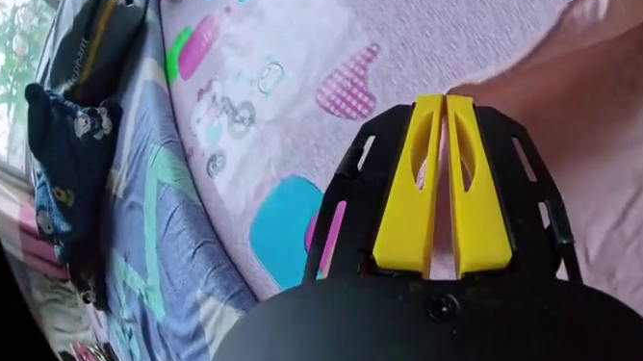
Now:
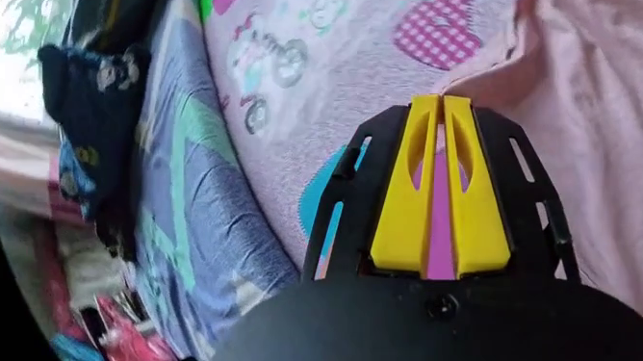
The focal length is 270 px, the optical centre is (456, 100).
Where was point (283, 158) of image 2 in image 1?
[237, 198]
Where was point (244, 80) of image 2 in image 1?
[205, 135]
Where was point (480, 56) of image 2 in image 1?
[374, 107]
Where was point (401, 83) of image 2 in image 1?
[321, 131]
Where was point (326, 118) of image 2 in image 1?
[269, 161]
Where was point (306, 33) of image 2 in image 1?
[254, 96]
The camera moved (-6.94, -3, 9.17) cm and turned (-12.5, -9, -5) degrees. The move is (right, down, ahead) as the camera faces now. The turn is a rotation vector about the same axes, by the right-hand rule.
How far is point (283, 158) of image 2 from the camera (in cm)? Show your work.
Match in image 1: (237, 198)
Lens distortion: too large to triangulate
Depth ~ 28.1 cm
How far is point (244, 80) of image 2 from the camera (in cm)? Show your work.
Match in image 1: (205, 135)
Lens distortion: too large to triangulate
Depth ~ 31.6 cm
